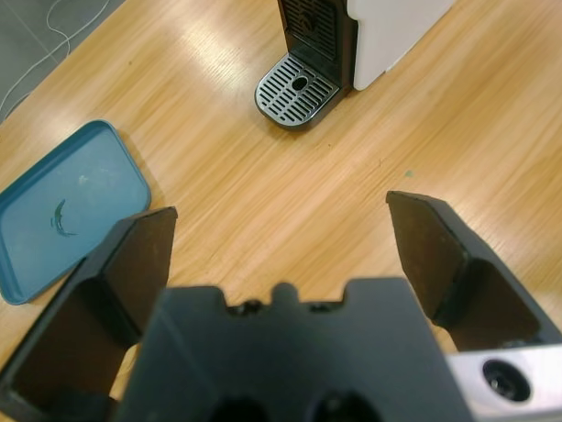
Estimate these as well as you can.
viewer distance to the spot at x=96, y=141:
38.7 centimeters
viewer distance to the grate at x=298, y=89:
32.2 centimeters
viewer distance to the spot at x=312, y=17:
25.8 centimeters
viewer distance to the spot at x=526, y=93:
29.6 centimeters
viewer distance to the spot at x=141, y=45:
42.3 centimeters
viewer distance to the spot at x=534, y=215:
26.2 centimeters
